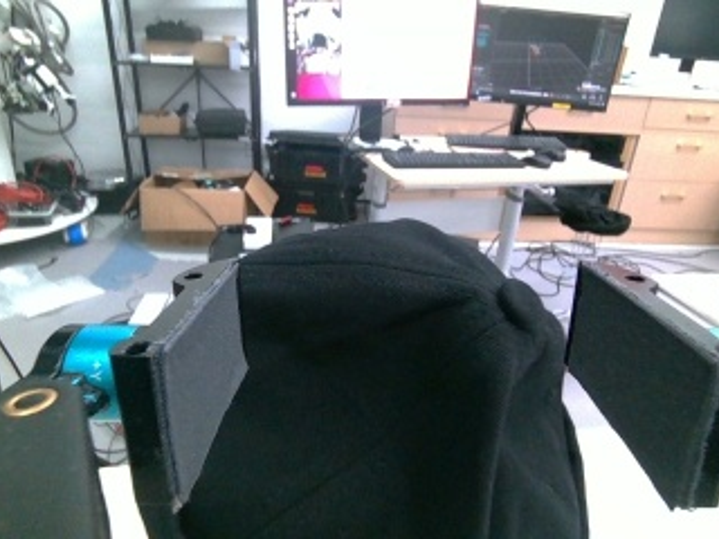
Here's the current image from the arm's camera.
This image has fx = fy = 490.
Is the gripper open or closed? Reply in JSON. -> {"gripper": "open"}
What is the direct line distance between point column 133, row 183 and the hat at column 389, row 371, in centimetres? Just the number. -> 299
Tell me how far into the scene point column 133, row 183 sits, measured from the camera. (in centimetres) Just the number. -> 278
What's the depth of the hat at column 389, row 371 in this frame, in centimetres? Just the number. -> 14
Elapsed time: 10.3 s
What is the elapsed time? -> The elapsed time is 10.3 s.
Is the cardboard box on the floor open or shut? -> The cardboard box on the floor is open.
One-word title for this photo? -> Workspace
